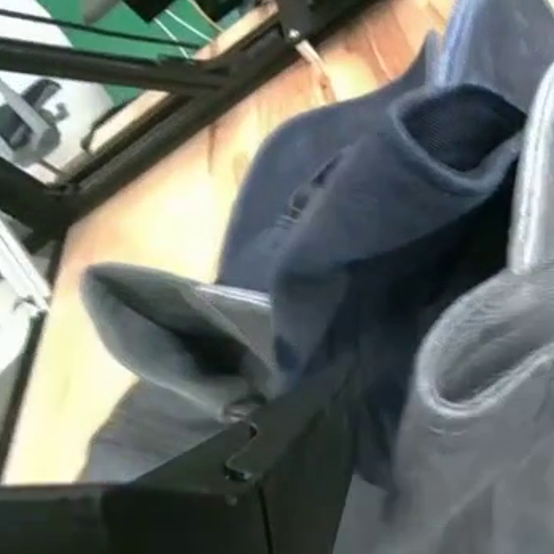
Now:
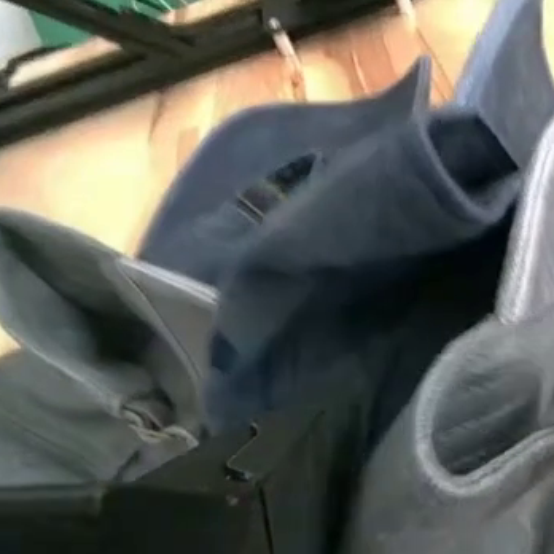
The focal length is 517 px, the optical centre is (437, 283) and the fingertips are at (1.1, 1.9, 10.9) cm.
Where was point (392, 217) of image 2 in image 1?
[393, 207]
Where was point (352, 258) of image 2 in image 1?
[368, 251]
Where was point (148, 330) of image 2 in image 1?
[236, 343]
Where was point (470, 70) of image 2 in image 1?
[448, 41]
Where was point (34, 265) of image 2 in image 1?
[133, 305]
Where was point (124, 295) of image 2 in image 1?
[208, 316]
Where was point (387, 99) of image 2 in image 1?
[406, 80]
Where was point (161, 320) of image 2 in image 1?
[242, 333]
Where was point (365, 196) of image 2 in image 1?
[367, 199]
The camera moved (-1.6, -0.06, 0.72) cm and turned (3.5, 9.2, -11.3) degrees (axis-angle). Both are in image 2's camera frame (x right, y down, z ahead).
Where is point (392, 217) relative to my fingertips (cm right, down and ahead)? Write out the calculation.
Match in image 1: (393, 207)
Lens distortion: small
Corrected for the turn = (393, 207) rotated by (-3.5, -9.2, 11.3) degrees = (322, 222)
Shift in x = 322 − 392 = -70 px
Pixels from centre = 322 − 437 = -115 px
Depth = (focal length × move right − pixels from centre × move ahead) ÷ shift = (517 × (-1.6) − (-115) × 0.72) ÷ (-70) = (-827.2 − (-82.8)) ÷ (-70) = -744.4 ÷ (-70) = 10.6 cm
Right of the camera = (x − centre x) × depth ÷ focal length = (392 − 437) × 10.6 ÷ 517 = -0.9 cm
Down from the camera = (y − centre y) × depth ÷ focal length = (217 − 283) × 10.6 ÷ 517 = -1.4 cm
From the fingertips = (right, down, depth) − fingertips = (-0.9, -1.4, 10.6) − (1.1, 1.9, 10.9) = (-2.0, -3.3, -0.3) cm
Would the fingertips close on that exact spot? no
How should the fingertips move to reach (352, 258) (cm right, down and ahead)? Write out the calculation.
Match in image 1: (368, 251)
Lens distortion: small
Corrected for the turn = (368, 251) rotated by (-3.5, -9.2, 11.3) degrees = (287, 260)
Shift in x = 287 − 352 = -65 px
Pixels from centre = 287 − 437 = -150 px
Depth = (focal length × move right − pixels from centre × move ahead) ÷ shift = (517 × (-1.6) − (-150) × 0.72) ÷ (-65) = (-827.2 − (-108)) ÷ (-65) = -719.2 ÷ (-65) = 11.1 cm
Right of the camera = (x − centre x) × depth ÷ focal length = (352 − 437) × 11.1 ÷ 517 = -1.8 cm
Down from the camera = (y − centre y) × depth ÷ focal length = (258 − 283) × 11.1 ÷ 517 = -0.5 cm
From the fingertips = (right, down, depth) − fingertips = (-1.8, -0.5, 11.1) − (1.1, 1.9, 10.9) = (-2.9, -2.4, 0.2) cm
Would the fingertips close on that exact spot? no
